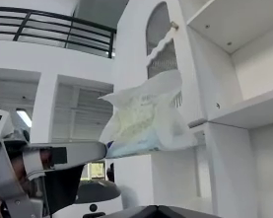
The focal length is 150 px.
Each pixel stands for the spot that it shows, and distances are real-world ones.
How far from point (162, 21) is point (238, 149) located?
54.2cm

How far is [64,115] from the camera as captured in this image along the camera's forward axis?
11.175ft

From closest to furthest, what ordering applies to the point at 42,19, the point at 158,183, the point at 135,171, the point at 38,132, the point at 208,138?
the point at 208,138 → the point at 158,183 → the point at 135,171 → the point at 38,132 → the point at 42,19

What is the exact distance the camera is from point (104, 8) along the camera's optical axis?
3.221 meters

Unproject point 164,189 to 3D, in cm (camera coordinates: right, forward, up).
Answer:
(10.0, 49.3, -29.8)

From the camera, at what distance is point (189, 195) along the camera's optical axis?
0.528 m

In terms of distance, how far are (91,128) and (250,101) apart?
4.344 meters

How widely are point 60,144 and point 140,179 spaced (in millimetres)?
1057

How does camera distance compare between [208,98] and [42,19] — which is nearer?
[208,98]

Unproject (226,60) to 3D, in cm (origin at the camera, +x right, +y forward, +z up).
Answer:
(32.5, 48.6, 18.8)

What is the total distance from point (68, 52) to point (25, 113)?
170.8 centimetres

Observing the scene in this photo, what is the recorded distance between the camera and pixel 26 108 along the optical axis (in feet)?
9.901

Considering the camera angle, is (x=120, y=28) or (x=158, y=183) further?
(x=120, y=28)

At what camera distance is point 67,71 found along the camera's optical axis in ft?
6.550

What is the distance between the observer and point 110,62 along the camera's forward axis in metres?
2.362

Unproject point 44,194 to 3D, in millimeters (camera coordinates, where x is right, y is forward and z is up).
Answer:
(-131, 174, -113)

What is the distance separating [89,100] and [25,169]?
275.7 cm

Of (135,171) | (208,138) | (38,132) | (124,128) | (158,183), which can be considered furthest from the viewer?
(38,132)

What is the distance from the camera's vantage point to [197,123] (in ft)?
1.099

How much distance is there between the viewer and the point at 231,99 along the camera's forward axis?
1.325ft

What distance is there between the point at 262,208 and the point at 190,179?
0.995 ft

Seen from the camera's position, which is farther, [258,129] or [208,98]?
[258,129]

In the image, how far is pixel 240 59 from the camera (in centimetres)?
48.8
